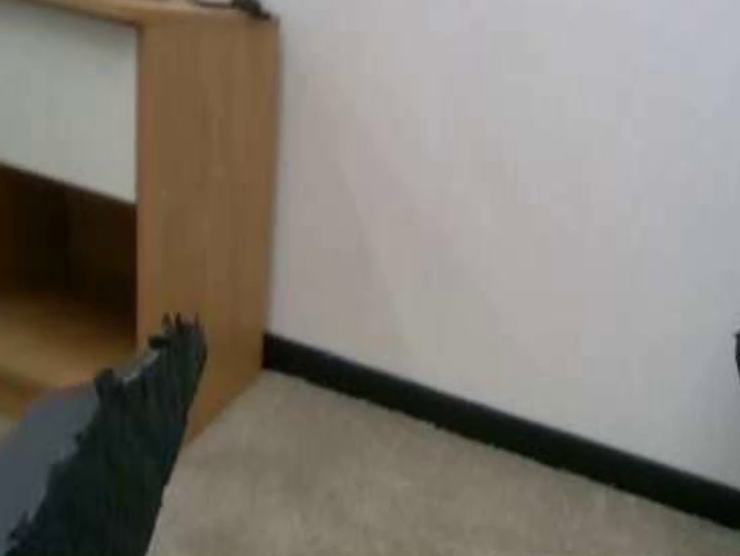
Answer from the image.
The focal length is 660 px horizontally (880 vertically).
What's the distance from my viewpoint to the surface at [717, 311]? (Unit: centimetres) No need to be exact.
About 90 cm
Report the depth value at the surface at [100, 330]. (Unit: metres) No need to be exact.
About 1.01 m
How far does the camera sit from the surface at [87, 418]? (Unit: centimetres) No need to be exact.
About 9 cm
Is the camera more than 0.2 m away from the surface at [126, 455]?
No
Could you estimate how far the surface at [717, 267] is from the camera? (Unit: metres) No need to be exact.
About 0.89 m
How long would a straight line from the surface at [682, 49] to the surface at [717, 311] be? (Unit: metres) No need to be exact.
About 0.28 m
